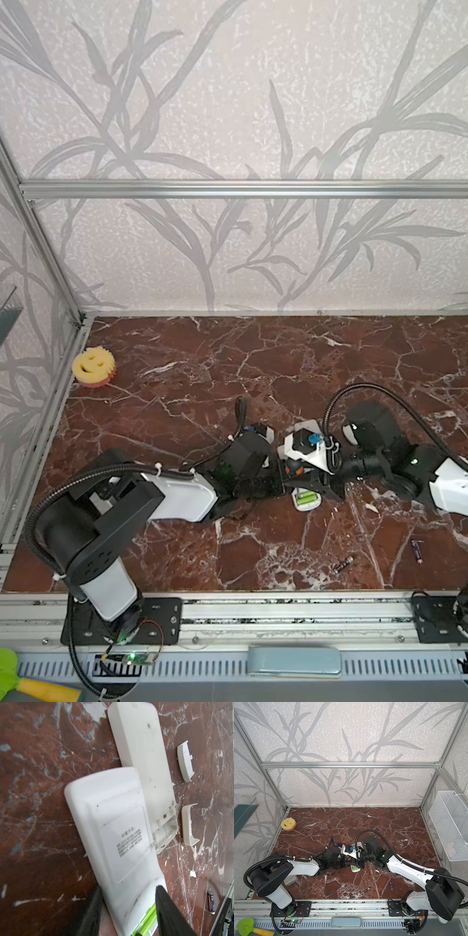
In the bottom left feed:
Is the remote at 115,833 less than 3 cm from the gripper's fingertips? no
